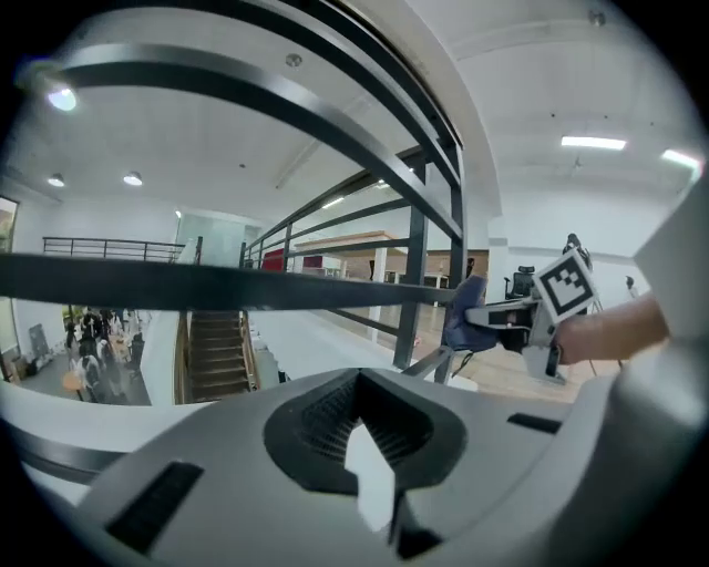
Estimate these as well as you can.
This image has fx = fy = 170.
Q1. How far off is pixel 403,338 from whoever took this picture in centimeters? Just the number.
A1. 61.1

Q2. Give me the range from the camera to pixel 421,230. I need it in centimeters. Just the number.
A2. 57.0

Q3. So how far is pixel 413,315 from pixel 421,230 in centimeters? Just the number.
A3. 30.8

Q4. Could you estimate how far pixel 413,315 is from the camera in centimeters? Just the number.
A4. 58.6

